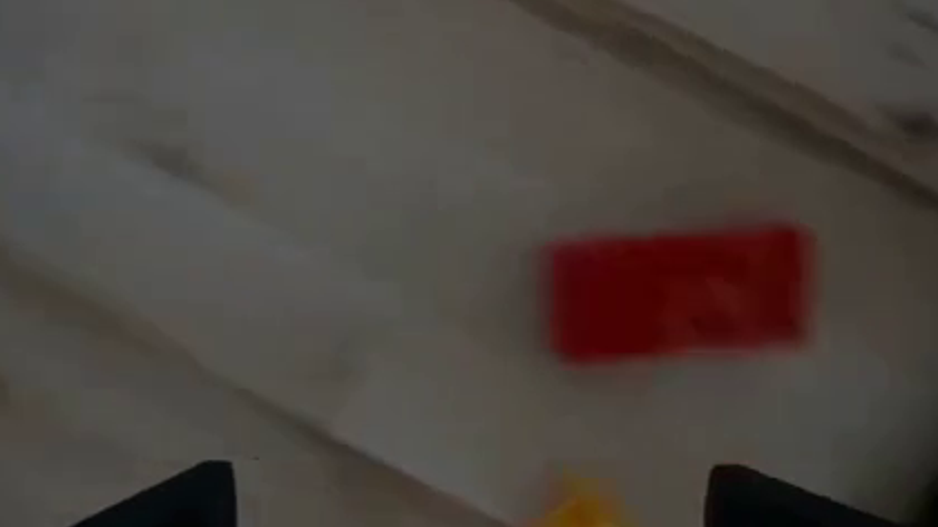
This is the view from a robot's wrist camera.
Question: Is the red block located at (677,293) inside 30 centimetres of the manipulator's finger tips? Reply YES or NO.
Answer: YES

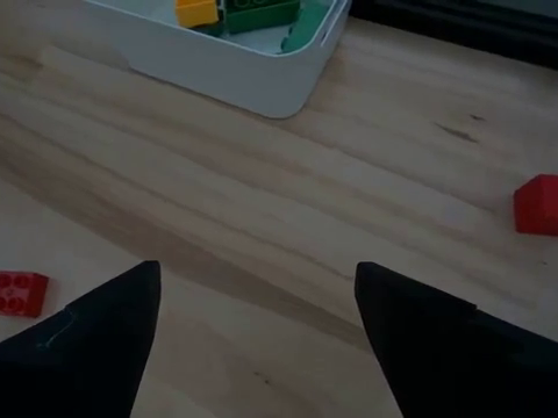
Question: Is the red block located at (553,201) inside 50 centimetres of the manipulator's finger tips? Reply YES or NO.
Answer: YES

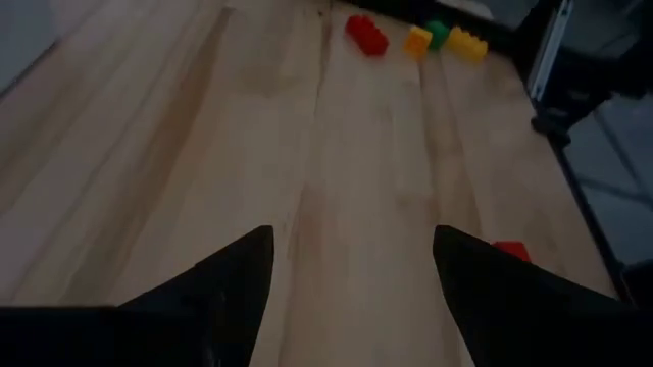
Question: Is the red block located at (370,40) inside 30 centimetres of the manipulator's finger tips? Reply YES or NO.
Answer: NO

